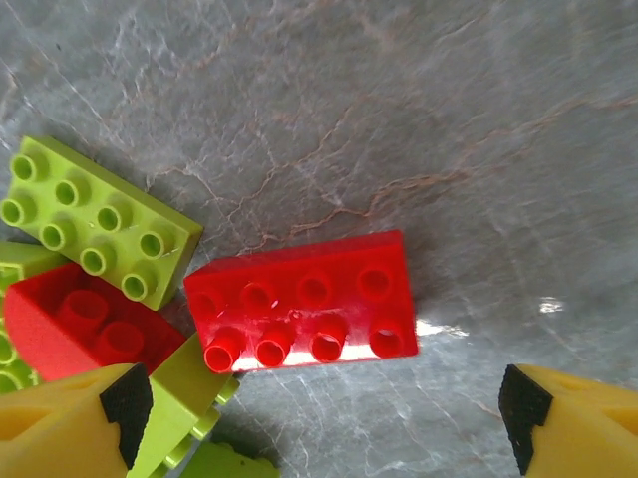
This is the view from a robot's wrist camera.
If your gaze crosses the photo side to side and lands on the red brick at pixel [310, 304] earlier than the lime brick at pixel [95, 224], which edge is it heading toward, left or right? left
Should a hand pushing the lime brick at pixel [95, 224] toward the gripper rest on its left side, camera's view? yes
